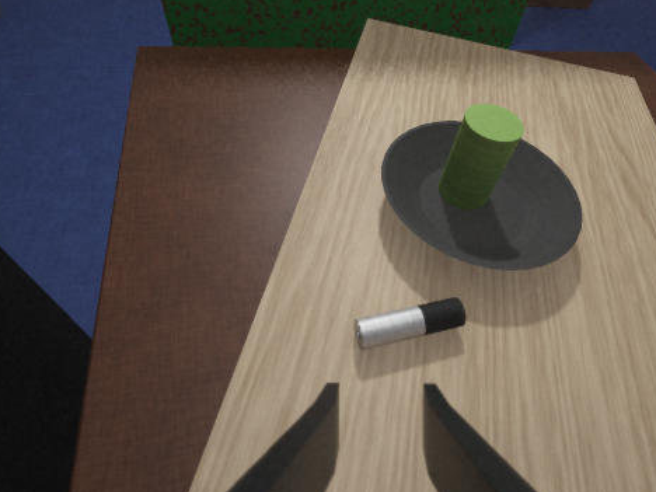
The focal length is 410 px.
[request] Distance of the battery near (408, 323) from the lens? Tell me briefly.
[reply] I'd say 22.8 centimetres.
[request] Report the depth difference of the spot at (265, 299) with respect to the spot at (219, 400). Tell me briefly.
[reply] Something like 3.6 centimetres.
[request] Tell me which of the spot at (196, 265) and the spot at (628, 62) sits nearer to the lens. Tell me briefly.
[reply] The spot at (196, 265) sits closer.
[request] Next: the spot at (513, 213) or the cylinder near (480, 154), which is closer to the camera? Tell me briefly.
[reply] The cylinder near (480, 154) is in front.
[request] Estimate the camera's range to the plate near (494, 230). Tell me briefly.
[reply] That's 29.1 centimetres.
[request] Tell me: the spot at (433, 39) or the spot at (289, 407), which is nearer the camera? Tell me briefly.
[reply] It looks like the spot at (289, 407) is nearer.
